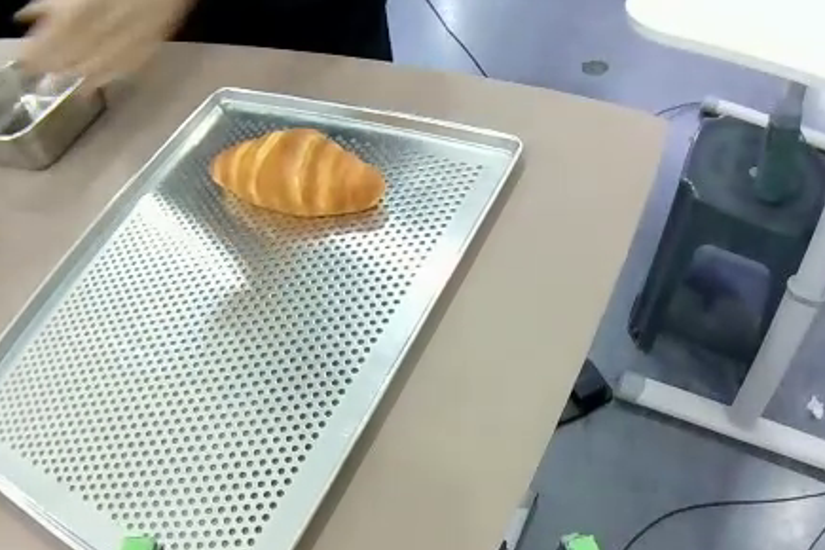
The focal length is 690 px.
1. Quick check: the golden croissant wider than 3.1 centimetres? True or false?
True.
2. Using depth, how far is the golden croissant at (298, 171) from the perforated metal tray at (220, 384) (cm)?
16.2
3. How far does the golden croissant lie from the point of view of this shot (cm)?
47.7
